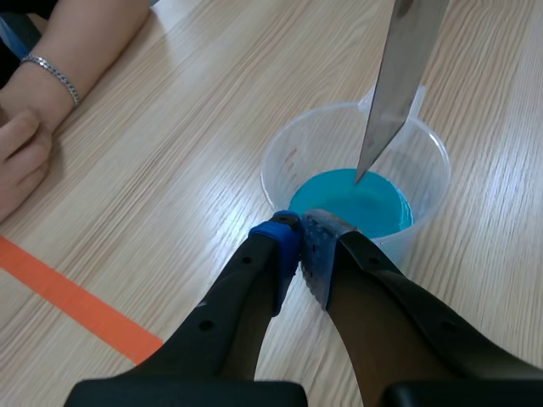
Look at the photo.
hey which is further back, pixel (404, 307) or the blue liquid at (356, 199) Answer: blue liquid at (356, 199)
Along the viewing direction, how far away is pixel (452, 184) (cm)? Answer: 25.2
Let me know the depth of pixel (316, 167). (in cm) Answer: 22.7
